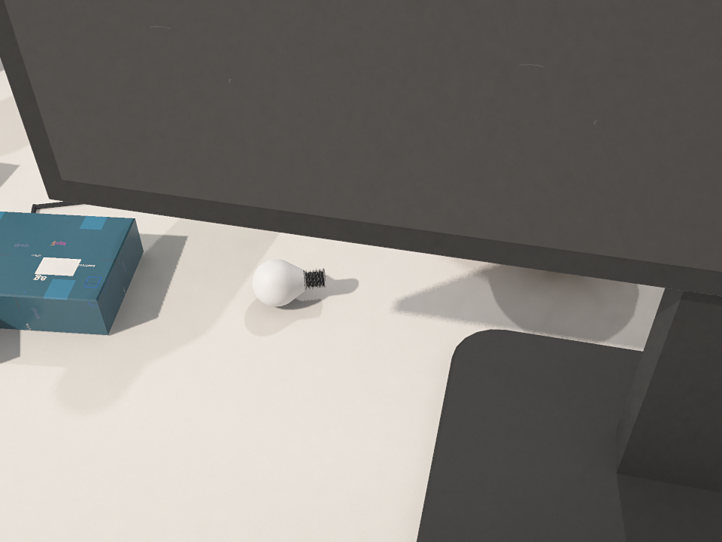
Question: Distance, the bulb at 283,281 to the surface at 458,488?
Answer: The distance is about 14.8 cm.

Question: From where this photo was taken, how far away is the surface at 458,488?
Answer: Its depth is about 36.3 cm.

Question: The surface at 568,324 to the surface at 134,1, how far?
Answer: Just about 29.4 cm.

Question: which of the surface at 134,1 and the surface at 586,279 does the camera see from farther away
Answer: The surface at 586,279 is the farther one.

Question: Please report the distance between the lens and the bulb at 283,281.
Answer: About 44.3 cm.

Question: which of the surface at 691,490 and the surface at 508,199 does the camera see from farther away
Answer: The surface at 691,490, by depth.

